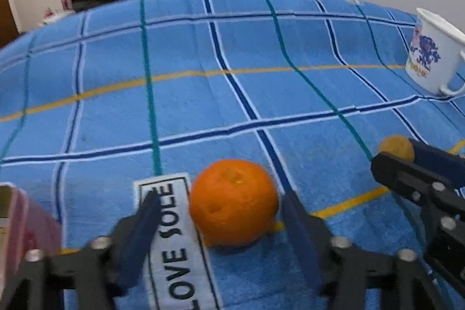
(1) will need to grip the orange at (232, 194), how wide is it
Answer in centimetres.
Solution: Around 4.5 cm.
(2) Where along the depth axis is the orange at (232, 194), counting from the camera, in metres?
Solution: Around 0.111 m.
